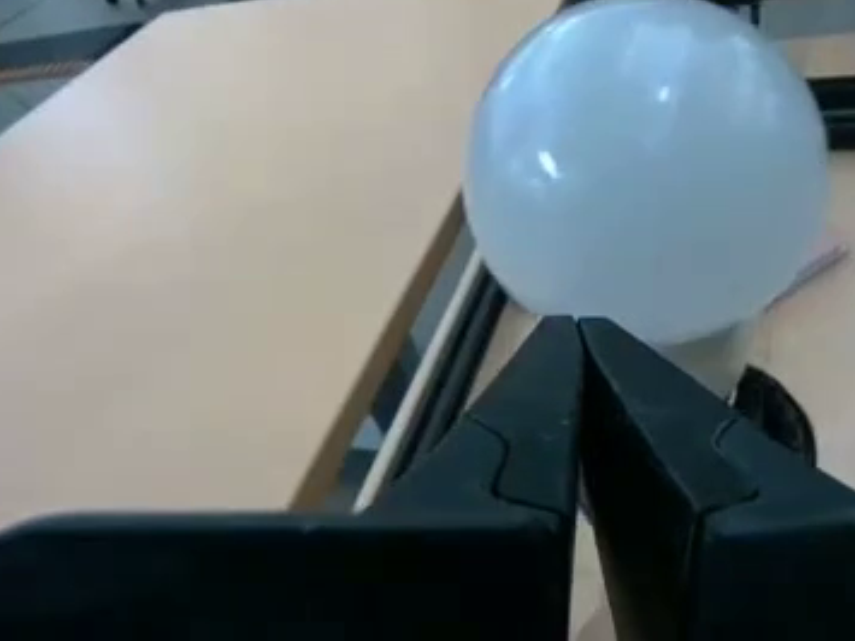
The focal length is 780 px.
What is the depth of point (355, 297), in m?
0.56
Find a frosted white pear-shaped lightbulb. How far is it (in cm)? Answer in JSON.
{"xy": [646, 191], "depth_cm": 11.8}
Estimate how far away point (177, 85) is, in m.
0.98
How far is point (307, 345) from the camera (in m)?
0.53
